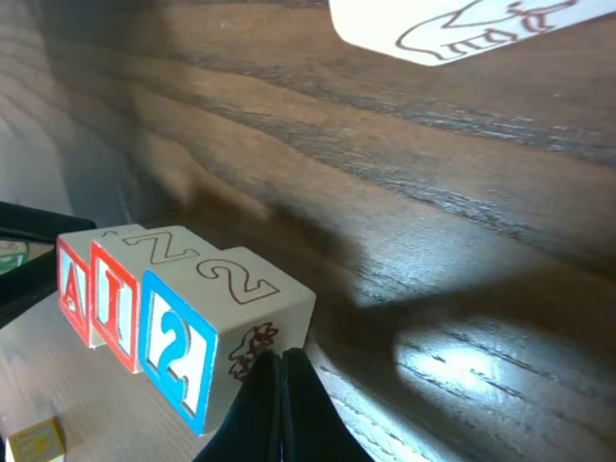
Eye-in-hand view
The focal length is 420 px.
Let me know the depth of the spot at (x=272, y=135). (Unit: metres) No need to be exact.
About 0.10 m.
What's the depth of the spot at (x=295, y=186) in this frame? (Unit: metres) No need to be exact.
It's roughly 0.10 m from the lens.
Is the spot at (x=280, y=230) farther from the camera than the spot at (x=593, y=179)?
Yes.
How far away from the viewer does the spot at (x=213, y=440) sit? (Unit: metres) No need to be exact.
Approximately 0.06 m.
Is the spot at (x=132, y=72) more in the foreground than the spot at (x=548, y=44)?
No.
